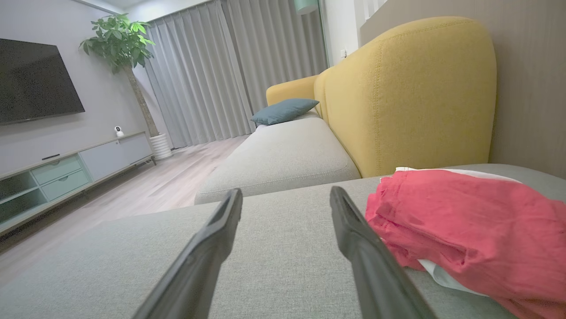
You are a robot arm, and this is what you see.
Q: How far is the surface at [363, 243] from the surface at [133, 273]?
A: approx. 0.377 meters
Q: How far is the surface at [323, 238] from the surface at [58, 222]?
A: approx. 2.470 meters
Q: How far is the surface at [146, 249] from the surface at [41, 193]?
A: approx. 2.184 meters
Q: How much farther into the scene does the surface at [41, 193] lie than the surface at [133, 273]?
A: approx. 1.369 meters
